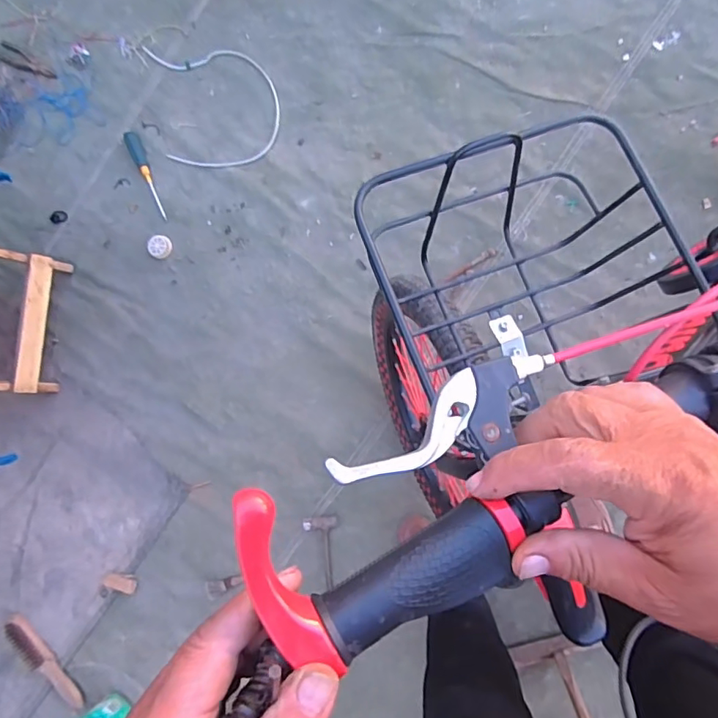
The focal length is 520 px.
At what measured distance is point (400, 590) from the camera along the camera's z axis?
223 millimetres

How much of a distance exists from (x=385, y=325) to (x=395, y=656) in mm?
672

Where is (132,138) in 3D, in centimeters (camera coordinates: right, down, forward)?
(-49.5, -48.2, 114.4)

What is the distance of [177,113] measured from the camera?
113.9 centimetres

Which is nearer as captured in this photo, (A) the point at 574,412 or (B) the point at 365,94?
(A) the point at 574,412

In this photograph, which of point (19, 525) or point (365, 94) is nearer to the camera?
point (365, 94)

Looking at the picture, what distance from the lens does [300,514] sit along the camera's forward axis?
1.139 m

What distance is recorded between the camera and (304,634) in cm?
21.1

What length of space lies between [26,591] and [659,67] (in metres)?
1.742

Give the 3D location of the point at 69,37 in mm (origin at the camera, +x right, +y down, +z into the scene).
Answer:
(-633, -702, 1145)

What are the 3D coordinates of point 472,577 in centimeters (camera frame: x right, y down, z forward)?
(5.0, 9.7, 23.2)

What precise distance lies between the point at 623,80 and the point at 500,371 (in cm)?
103.2

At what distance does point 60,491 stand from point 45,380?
0.836ft

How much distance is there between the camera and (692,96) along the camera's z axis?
99.3cm

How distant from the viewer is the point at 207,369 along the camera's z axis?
44.96 inches

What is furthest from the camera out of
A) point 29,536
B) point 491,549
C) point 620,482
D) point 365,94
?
point 29,536

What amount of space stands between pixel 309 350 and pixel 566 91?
0.728 m

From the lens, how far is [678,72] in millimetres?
996

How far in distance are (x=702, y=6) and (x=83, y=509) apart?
1635mm

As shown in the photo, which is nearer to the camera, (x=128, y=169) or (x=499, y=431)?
(x=499, y=431)

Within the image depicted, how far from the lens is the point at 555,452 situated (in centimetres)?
21.7

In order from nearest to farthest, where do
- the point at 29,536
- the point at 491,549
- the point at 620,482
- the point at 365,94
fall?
the point at 620,482, the point at 491,549, the point at 365,94, the point at 29,536

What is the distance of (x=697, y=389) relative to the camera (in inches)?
11.30
